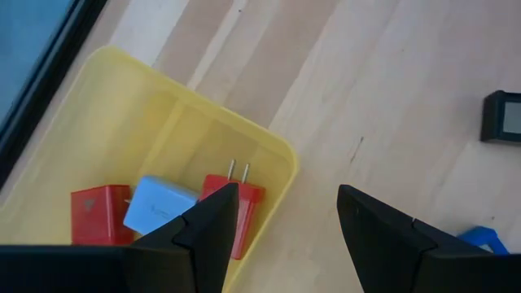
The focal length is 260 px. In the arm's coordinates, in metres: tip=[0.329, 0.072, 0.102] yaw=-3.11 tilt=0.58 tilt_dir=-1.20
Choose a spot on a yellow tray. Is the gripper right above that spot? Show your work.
Yellow tray: at (131, 122)
Spot straight below the gripper: (305, 198)
Offset right in the picture ≈ -0.170 m
Offset up in the picture ≈ 0.074 m
Picture right, in the arm's axes = (cos(yaw), sin(yaw)) = (cos(-3.11), sin(-3.11)) = (-1.000, -0.032)
Picture up, in the arm's axes = (-sin(yaw), cos(yaw)) = (0.032, -1.000)
Move = offset right * picture right + offset up * picture up = -0.170 * (-1.000, -0.032) + 0.074 * (0.032, -1.000) = (0.172, -0.069) m
New position = tip + move = (0.329, 0.072) + (0.172, -0.069) = (0.501, 0.003) m
Length of the move = sqrt(0.172^2 + (-0.069)^2) = 0.185 m
Lined up (within 0.02 m)? 0.185 >= 0.02, so no
